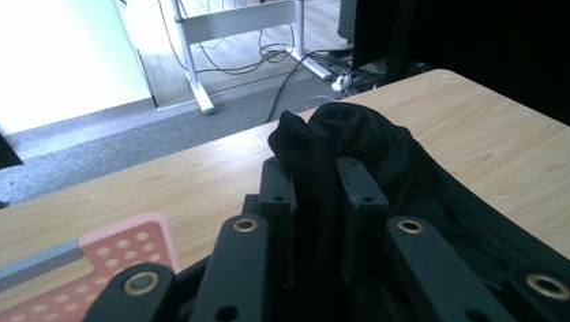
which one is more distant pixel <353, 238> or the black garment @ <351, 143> Between pixel <353, 238> and the black garment @ <351, 143>, the one lying at greater depth is the black garment @ <351, 143>.
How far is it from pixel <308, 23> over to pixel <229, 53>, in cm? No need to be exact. distance from pixel <308, 23> to pixel <229, 53> is roughly 84 cm
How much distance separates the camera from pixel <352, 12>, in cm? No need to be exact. Measured from the camera, pixel <352, 12> is 192 cm away.
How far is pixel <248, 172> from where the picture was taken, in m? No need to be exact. In camera coordinates, pixel <248, 172> has a depth of 0.39 m.
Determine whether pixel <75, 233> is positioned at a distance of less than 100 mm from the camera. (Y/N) N
